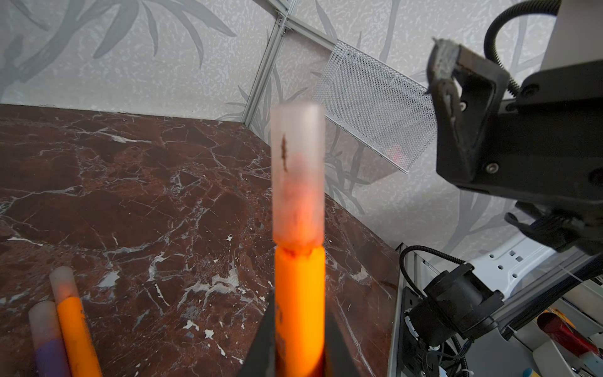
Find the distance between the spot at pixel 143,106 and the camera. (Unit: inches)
21.7 inches
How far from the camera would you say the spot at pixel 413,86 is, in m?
0.539 meters
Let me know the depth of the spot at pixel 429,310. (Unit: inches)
14.6 inches
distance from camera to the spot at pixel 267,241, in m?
0.402 meters
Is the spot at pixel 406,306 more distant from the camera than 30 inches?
no
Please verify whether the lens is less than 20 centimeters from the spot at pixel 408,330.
no
